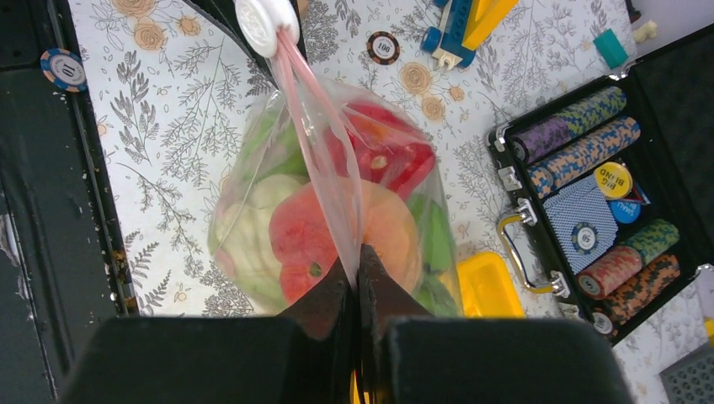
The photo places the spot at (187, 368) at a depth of 3 centimetres.
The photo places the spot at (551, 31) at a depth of 49 centimetres.
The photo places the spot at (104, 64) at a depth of 34 centimetres.
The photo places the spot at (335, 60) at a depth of 40 centimetres.
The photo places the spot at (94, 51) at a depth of 34 centimetres.
